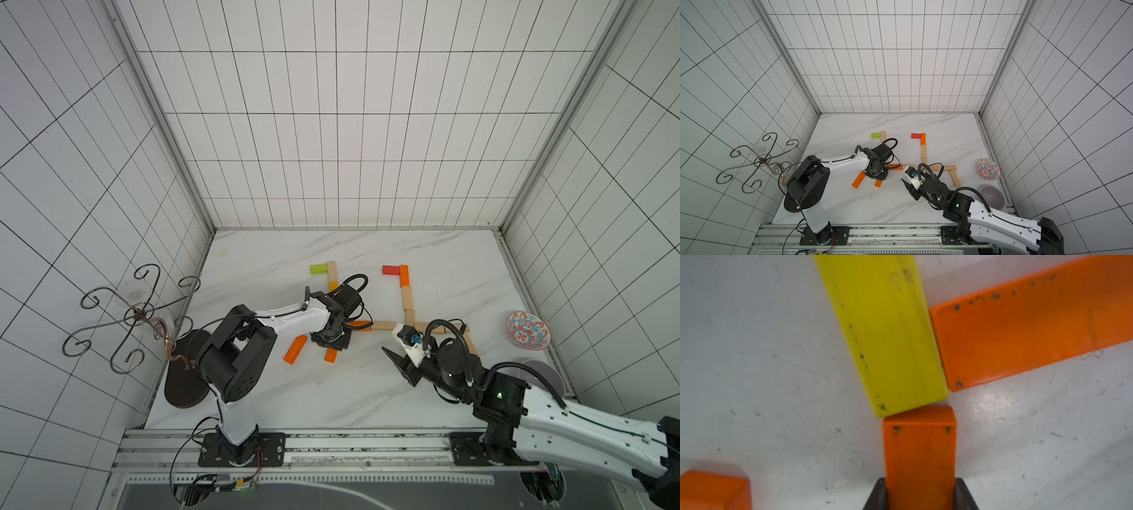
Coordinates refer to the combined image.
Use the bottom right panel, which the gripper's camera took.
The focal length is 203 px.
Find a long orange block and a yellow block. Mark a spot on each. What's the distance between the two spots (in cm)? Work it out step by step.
Long orange block: pixel (1056, 315), depth ~ 6.4 cm
Yellow block: pixel (877, 309), depth ~ 6.2 cm
Gap in the image plane ~ 5.5 cm
Depth gap = 6.4 - 6.2 = 0.2 cm
Distance = sqrt(gap in the image plane**2 + depth gap**2) = sqrt(5.5**2 + 0.2**2) = 5.5 cm
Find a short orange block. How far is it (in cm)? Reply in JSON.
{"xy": [920, 457], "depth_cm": 7.9}
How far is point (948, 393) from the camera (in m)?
0.072
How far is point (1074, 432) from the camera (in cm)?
9.3
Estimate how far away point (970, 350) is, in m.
0.067
